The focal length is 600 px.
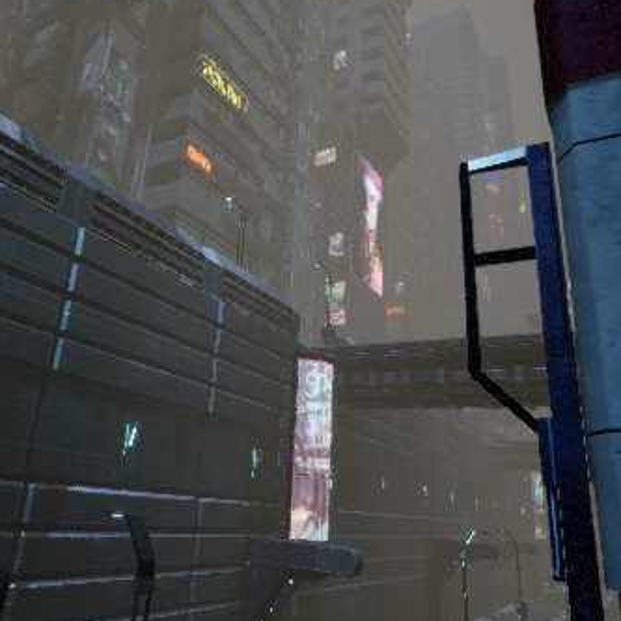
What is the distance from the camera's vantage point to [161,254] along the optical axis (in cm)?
1717

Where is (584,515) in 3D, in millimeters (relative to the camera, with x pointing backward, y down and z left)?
(-4134, 1276, -1693)

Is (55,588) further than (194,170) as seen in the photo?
No

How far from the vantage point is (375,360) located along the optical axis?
2430cm

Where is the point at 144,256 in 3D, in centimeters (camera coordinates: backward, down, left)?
(-1649, -158, 480)

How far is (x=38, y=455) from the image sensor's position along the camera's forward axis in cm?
1257

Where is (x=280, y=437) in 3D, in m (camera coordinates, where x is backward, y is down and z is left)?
(-21.97, 4.51, 1.22)

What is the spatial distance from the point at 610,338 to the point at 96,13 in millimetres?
35133

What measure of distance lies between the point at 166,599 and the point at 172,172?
81.0 feet

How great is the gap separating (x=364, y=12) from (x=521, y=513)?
5515 cm

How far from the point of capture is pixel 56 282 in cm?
1310

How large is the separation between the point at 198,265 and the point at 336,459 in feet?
37.4

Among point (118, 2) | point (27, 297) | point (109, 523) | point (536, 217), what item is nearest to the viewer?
point (536, 217)

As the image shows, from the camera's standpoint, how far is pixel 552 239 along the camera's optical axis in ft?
15.4

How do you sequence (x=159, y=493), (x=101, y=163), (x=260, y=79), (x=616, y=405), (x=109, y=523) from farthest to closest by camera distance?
(x=260, y=79) → (x=101, y=163) → (x=159, y=493) → (x=109, y=523) → (x=616, y=405)

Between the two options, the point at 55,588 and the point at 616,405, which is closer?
the point at 616,405

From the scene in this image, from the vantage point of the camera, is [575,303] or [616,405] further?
[575,303]

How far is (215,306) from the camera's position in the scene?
18.7 m

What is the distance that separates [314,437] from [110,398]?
10862 millimetres

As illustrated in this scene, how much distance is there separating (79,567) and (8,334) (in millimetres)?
5470

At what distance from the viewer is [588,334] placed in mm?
4224

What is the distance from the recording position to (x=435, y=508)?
1469 inches

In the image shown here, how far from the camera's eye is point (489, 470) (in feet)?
164
